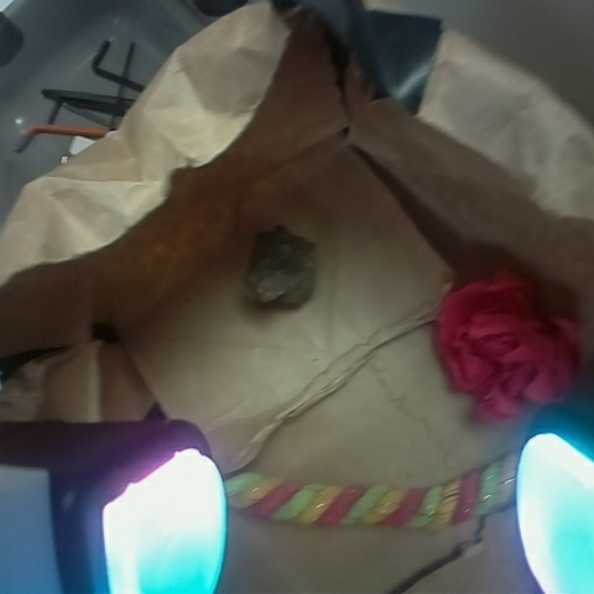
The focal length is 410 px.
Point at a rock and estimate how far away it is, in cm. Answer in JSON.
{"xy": [281, 265], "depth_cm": 18.9}
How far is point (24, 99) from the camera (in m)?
0.33
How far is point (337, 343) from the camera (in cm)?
20.9
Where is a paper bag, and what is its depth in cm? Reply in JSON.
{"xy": [343, 373], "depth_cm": 20.7}
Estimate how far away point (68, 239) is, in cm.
8.9
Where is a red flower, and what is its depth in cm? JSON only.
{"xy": [509, 345], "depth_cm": 16.7}
